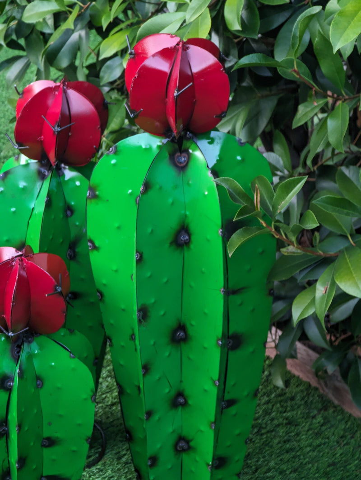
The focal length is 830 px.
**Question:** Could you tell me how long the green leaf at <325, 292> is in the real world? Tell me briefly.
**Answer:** 88 millimetres, roughly.

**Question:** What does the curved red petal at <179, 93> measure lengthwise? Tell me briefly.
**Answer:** Around 127 millimetres long.

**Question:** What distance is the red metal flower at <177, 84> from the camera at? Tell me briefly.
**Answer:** The red metal flower at <177, 84> sits about 1144 millimetres away.

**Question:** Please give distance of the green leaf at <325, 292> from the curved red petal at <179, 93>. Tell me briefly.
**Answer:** Just about 349 millimetres.

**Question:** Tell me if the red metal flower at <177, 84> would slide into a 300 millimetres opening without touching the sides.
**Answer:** yes

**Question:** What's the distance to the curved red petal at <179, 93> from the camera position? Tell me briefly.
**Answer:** 1146 millimetres or so.

